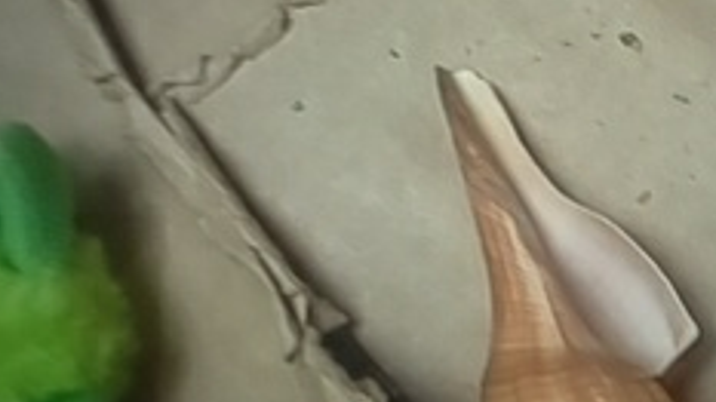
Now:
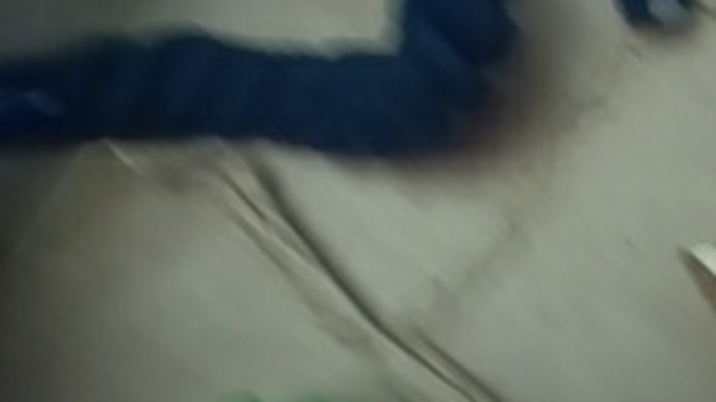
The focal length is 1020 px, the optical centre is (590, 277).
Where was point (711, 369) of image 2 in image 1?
[441, 189]
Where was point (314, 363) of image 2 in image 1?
[76, 107]
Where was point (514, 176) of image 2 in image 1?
out of view
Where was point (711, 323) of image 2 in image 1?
[452, 144]
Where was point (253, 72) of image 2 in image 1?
out of view
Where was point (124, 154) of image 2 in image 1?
out of view
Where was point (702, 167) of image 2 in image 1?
out of view
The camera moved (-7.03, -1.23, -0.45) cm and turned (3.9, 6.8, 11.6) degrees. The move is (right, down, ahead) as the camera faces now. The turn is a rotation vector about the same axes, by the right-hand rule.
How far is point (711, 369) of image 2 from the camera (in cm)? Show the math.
Same point in image 1: (441, 189)
Lens distortion: small
Without the rotation = (441, 189) rotated by (-3.9, -6.8, -11.6) degrees = (308, 302)
Parallax in x = 308 - 711 = -403 px
Pixels from centre = 308 - 590 = -282 px
Depth = (focal length · move right - pixels from centre · move ahead) / parallax = (1020 · (-7.03) - (-282) · (-0.45)) / (-403) = (-7170.6 - 126.9) / (-403) = -7297.5 / (-403) = 18.1 cm
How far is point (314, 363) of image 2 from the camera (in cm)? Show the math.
Same point in image 1: (76, 107)
Lens distortion: too large to triangulate
Depth by eye ≈ 17.6 cm
